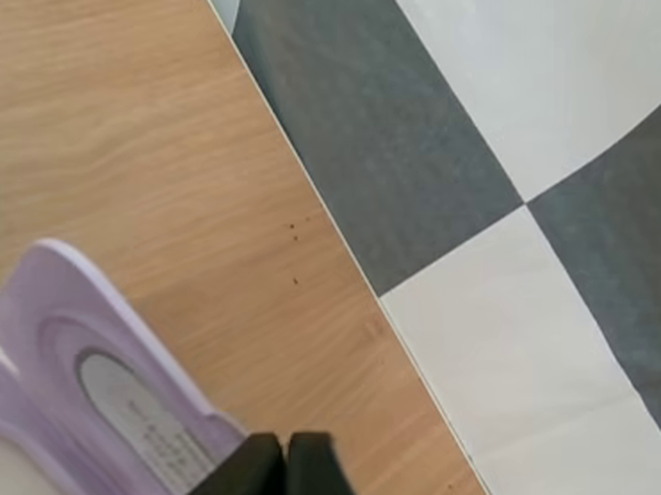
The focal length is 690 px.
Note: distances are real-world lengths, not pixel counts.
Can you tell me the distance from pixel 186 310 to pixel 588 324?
14.9 centimetres

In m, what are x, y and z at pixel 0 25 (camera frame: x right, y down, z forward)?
(-0.129, -0.087, 0.280)

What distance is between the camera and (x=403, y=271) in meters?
0.29

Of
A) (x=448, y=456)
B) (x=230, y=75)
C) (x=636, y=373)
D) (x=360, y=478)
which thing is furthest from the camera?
(x=230, y=75)

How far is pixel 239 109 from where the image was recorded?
12.29 inches

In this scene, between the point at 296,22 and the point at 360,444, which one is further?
the point at 296,22

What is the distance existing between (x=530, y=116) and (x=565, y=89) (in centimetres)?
1.7

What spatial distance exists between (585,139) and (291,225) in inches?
5.09

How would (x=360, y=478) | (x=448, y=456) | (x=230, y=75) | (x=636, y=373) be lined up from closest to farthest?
(x=636, y=373) < (x=360, y=478) < (x=448, y=456) < (x=230, y=75)

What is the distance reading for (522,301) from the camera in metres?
0.26

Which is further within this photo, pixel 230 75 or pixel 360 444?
pixel 230 75

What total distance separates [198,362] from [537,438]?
13.7cm

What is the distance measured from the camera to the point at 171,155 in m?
0.29

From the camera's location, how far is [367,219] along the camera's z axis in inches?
11.80

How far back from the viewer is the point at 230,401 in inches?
10.21

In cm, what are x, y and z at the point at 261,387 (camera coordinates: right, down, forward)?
(-2.7, 5.4, 26.6)

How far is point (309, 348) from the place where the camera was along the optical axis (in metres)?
0.28

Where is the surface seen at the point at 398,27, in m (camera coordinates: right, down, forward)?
(0.026, -0.084, 0.265)

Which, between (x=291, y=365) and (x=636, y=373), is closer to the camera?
(x=636, y=373)

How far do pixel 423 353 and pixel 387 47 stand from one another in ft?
0.42

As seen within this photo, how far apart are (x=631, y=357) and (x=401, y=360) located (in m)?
0.10

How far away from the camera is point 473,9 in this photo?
24.1cm

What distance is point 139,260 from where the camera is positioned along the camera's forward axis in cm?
26.6
